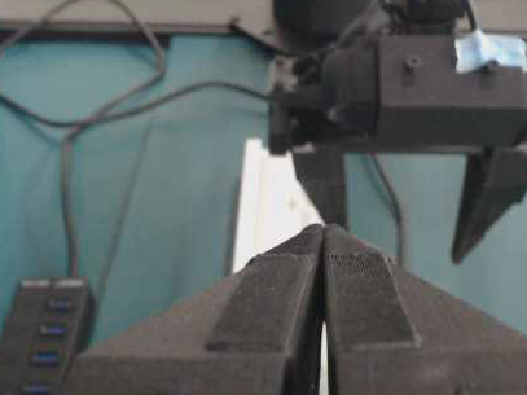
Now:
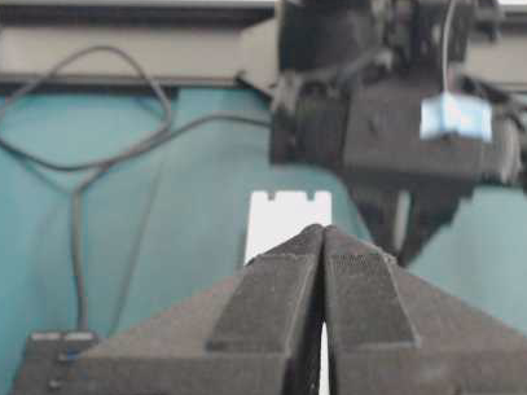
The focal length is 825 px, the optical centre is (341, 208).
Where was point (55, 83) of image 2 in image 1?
[46, 30]
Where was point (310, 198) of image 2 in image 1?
hidden
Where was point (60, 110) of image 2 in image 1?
[50, 58]
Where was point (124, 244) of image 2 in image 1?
[116, 192]
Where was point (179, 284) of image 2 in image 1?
[172, 232]
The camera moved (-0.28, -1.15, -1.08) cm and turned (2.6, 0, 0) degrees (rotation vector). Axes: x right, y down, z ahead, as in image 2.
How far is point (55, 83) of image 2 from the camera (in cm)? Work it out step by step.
Match in image 1: (46, 30)
Lens distortion: small
Corrected for the turn = (46, 30) rotated by (-2.6, 0, 0) degrees = (49, 69)
Parallax in y = 69 - 83 = -14 px
Pixels from centre = 69 - 208 = -139 px
Depth = (focal length * move down - pixels from centre * move ahead) / parallax = (825 * (-1.15) - (-139) * (-1.08)) / (-14) = (-948.75 - 150.12) / (-14) = -1098.87 / (-14) = 78.5 cm
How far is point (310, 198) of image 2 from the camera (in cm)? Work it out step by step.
Match in image 1: hidden, so can't triangulate
Depth by eye ≈ 65.9 cm
